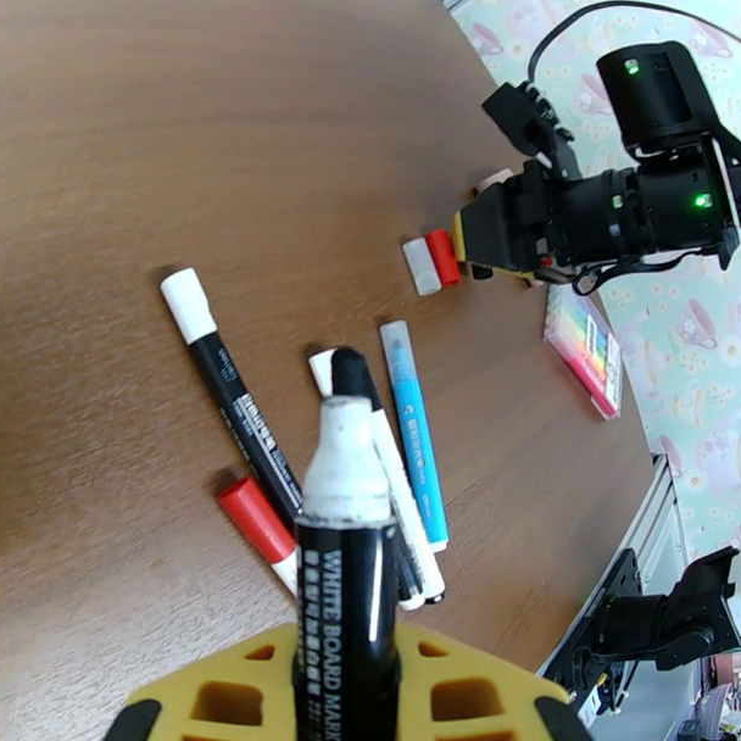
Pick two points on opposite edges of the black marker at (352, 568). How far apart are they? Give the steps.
True span: about 1.3 cm
Edges: (299, 568), (394, 568)
Span in pixels = 394 - 299 = 95 px
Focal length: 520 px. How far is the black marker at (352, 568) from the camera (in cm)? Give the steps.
Distance = focal length * true span / span in pixels = 520 * 1.3 / 95 = 7.1 cm
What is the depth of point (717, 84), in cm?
41.1
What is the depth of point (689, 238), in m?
0.23
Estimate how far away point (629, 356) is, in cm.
60.7
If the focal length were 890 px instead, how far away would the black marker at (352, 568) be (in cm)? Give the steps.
Distance = focal length * true span / span in pixels = 890 * 1.3 / 95 = 12.2 cm
